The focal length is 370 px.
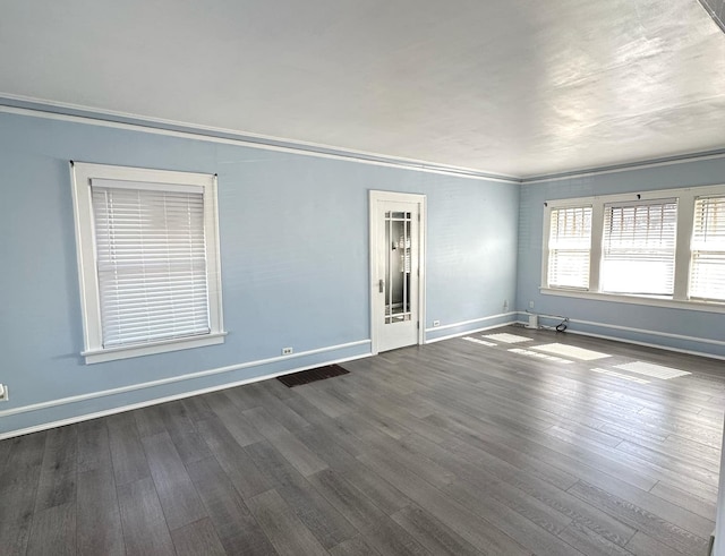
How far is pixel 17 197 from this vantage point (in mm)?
2883

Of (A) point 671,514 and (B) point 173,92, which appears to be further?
(B) point 173,92

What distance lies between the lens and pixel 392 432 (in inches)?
118

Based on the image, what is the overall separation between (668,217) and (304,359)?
5.14 metres

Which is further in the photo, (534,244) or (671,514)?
(534,244)

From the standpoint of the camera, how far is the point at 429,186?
215 inches

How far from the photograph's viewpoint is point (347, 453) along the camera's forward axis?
2.71 m

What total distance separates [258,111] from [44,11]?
1.54 metres

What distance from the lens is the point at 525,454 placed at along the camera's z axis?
265 centimetres

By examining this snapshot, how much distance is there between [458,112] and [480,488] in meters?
2.84

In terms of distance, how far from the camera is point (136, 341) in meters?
3.41

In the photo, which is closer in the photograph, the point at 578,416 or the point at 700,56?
the point at 700,56

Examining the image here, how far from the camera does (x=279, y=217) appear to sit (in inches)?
162

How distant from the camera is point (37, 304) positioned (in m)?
3.00

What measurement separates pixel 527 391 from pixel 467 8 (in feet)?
11.0

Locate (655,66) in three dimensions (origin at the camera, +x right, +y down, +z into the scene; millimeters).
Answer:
(1816, -1314, 2316)

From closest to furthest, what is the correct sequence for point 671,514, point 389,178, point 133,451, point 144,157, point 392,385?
point 671,514 < point 133,451 < point 144,157 < point 392,385 < point 389,178

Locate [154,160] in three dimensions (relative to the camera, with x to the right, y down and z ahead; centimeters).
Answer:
(-188, -107, 338)

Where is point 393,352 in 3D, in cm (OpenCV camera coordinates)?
(43, 103, 514)

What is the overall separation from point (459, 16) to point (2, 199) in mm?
3426

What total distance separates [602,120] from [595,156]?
70.6 inches

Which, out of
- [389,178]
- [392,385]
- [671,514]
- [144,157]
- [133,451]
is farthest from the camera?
[389,178]

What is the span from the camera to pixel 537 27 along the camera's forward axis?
6.28 feet
